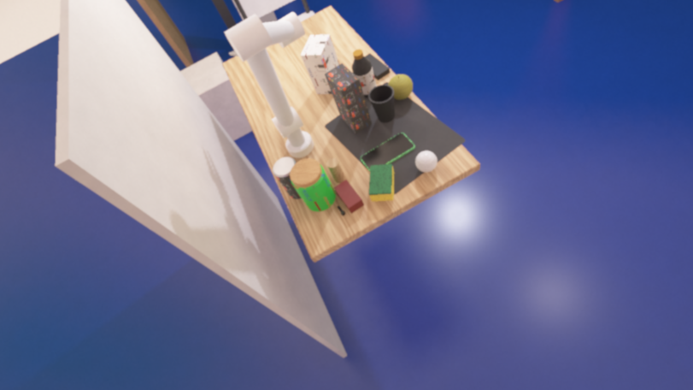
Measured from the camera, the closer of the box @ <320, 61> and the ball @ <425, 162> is the ball.
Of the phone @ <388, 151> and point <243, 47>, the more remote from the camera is the phone @ <388, 151>.
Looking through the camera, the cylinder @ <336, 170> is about 103.9 cm away.
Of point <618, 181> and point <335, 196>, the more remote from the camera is point <618, 181>.
